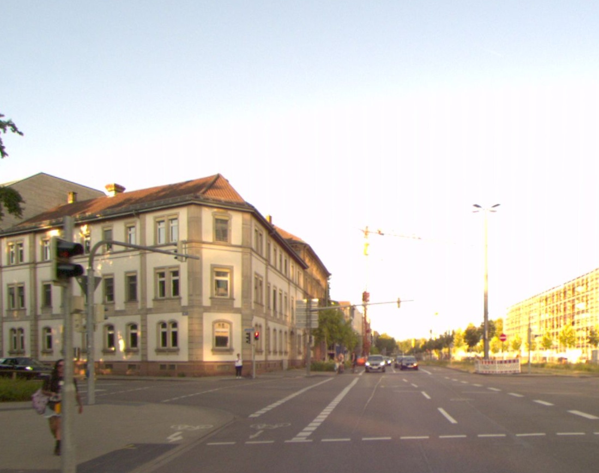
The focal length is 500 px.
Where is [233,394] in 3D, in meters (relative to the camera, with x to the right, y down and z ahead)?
(-2.69, 6.34, 20.22)

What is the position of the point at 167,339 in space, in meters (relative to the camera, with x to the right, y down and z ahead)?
(-9.13, 7.42, 37.21)

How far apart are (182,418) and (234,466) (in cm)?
624

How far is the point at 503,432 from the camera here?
8.93 metres

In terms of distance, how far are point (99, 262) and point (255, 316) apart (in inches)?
515

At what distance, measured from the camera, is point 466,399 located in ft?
51.3

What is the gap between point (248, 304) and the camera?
37.4 m

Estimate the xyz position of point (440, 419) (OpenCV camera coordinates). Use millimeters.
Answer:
(3403, 4389, 11206)

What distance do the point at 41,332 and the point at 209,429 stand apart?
39729 mm

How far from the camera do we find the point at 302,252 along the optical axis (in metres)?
62.1

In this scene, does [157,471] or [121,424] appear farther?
[121,424]

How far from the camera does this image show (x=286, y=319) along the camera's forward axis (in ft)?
162

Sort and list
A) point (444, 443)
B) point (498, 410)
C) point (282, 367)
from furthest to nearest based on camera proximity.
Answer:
point (282, 367) > point (498, 410) > point (444, 443)

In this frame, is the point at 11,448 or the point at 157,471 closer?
the point at 157,471

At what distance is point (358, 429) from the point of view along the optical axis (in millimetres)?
10294

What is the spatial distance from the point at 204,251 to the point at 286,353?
54.2 feet

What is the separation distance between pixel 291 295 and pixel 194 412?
38.1m

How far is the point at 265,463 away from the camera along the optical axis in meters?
7.57

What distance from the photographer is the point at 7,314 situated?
49.0 meters

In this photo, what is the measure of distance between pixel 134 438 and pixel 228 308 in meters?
26.4

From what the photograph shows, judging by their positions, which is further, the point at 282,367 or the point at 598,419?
the point at 282,367

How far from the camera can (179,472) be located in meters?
7.34

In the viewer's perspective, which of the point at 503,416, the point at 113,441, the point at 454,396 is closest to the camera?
the point at 113,441
